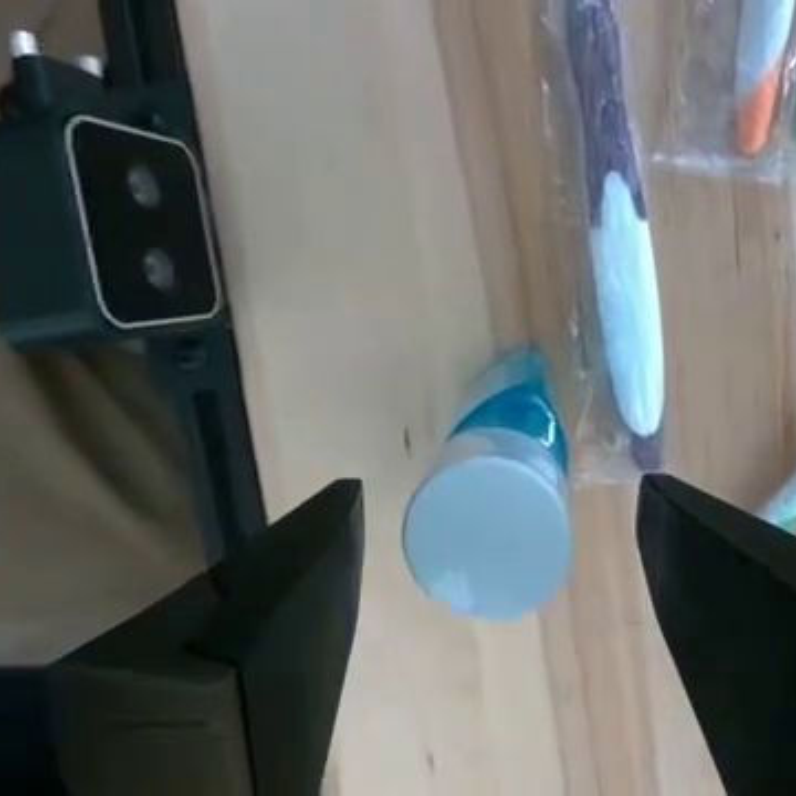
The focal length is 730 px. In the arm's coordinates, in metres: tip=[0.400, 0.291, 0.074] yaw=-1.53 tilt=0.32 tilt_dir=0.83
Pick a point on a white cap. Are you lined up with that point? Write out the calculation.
White cap: at (487, 533)
Spot straight below the gripper: (515, 514)
Gap right in the image ≈ -0.002 m
Gap up in the image ≈ 0.001 m
Image right, in the arm's axes = (cos(yaw), sin(yaw)) = (cos(-1.53), sin(-1.53)) = (0.041, -0.999)
Image up, in the arm's axes = (-sin(yaw), cos(yaw)) = (0.999, 0.041)
Move = gap right × image right + gap up × image up = -0.002 × (0.041, -0.999) + 0.001 × (0.999, 0.041) = (0.001, 0.002) m
New position = tip + move = (0.400, 0.291) + (0.001, 0.002) = (0.401, 0.293) m
Distance to move = √(0.001² + 0.002²) = 0.002 m
Lined up (within 0.02 m)? 0.002 < 0.02, so yes
